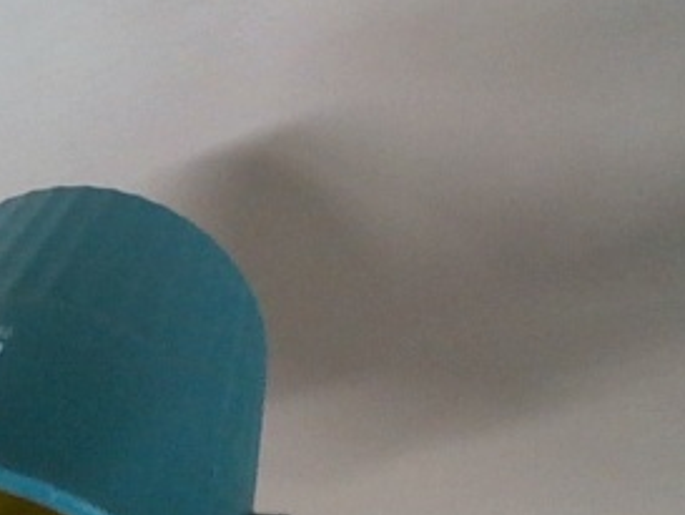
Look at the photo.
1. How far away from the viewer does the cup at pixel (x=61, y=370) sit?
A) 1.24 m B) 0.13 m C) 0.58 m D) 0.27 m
B) 0.13 m
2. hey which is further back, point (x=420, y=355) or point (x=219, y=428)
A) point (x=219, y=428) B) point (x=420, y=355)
B) point (x=420, y=355)
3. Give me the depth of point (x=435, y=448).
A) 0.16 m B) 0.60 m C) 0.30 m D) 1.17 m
C) 0.30 m
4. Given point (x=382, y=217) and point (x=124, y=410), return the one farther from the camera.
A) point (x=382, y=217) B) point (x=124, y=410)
A) point (x=382, y=217)
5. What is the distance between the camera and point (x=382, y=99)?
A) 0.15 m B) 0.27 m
B) 0.27 m
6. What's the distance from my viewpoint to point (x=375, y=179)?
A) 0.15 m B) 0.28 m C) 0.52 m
B) 0.28 m
